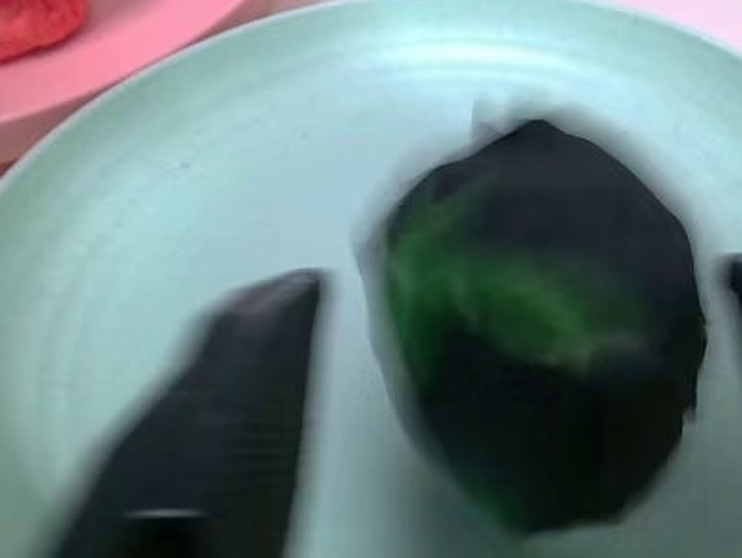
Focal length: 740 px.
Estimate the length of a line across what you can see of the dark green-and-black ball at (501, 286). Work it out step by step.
Real span ≈ 4.8 cm
Endpoints: (406, 194), (673, 452)
Span in the image = √((673 − 406)² + (452 − 194)²) = 371 px
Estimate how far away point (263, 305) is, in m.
0.087
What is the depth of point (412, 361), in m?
0.093
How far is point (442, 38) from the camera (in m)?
0.227
